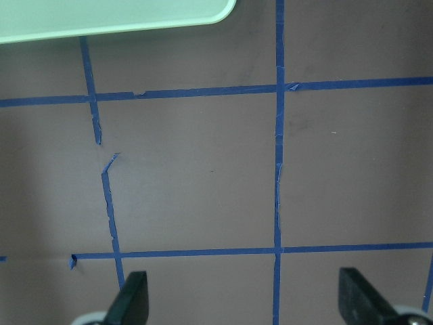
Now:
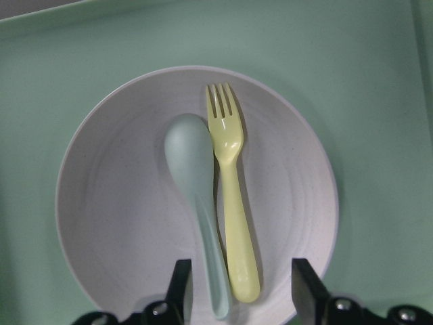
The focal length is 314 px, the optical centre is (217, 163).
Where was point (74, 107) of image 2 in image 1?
out of view
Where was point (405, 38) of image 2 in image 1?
out of view
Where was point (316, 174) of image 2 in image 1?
out of view
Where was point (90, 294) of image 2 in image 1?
out of view
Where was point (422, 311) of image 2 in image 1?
on the gripper
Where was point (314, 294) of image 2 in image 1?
on the gripper
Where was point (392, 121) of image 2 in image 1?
out of view
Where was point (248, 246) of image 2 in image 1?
out of view
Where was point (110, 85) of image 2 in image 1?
out of view
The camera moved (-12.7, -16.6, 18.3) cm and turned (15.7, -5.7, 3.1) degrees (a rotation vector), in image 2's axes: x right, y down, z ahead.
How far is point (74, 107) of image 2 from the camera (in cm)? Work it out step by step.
In image 1: out of view, so can't triangulate
Estimated depth ≈ 25.2 cm
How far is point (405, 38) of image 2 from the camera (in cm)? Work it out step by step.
In image 1: out of view, so can't triangulate
Estimated depth ≈ 22.5 cm
